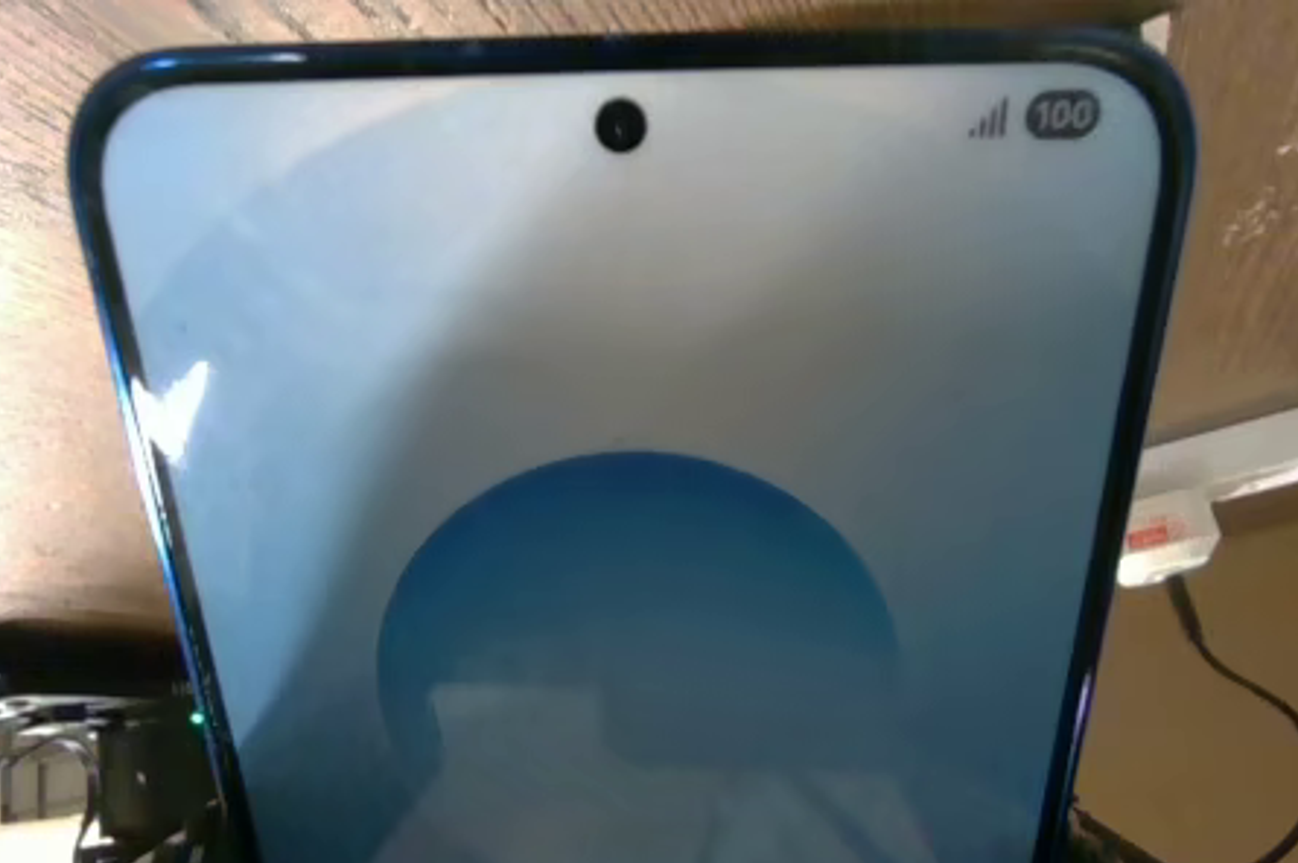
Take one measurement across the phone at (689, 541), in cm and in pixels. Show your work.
Physical size ≈ 7.6 cm
Edges: (162, 546), (1118, 537)
Apparent size = √((1118 - 162)² + (546 - 537)²) = 956 px
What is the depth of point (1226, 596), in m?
0.78
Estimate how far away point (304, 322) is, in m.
0.07
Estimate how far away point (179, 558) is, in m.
0.08
